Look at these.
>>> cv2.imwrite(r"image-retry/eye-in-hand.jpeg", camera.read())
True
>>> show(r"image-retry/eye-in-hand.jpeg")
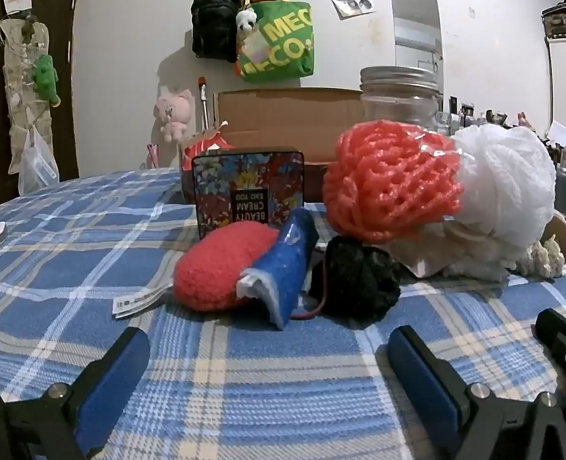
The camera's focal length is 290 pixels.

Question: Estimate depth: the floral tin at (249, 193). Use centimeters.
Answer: 17.5 cm

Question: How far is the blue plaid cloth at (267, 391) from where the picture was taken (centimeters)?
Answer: 8.9 cm

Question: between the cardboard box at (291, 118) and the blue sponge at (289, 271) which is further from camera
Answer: the cardboard box

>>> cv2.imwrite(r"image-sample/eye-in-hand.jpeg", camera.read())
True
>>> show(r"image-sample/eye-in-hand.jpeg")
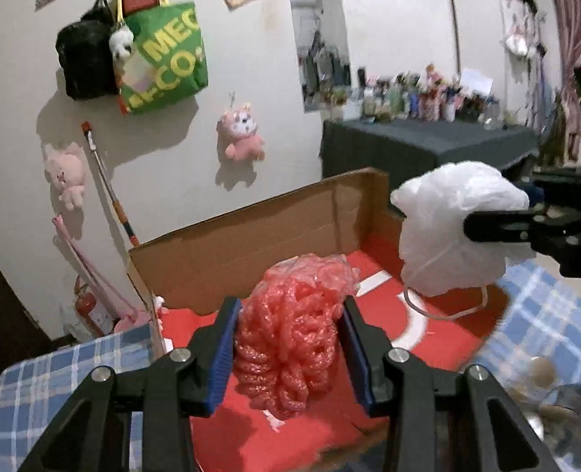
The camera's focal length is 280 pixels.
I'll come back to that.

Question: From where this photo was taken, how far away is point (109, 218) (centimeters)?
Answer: 104.0 cm

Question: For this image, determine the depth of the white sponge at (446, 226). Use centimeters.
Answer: 13.7 cm

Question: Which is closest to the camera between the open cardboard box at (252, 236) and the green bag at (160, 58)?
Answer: the open cardboard box

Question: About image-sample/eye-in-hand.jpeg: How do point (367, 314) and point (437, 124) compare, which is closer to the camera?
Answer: point (367, 314)

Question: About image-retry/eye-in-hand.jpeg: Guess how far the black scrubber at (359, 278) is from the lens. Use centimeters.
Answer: 11.9 cm

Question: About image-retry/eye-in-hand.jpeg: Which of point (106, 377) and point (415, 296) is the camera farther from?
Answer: point (415, 296)

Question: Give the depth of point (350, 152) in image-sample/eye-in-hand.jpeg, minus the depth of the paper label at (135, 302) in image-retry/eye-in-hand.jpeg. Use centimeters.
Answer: 103.9 cm

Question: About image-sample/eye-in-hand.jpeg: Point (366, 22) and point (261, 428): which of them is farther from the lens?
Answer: point (366, 22)

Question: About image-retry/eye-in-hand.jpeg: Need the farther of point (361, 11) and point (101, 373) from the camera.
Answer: point (361, 11)

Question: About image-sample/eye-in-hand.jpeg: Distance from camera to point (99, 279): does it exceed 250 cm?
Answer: nope

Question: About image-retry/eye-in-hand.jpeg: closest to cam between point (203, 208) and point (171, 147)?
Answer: point (203, 208)

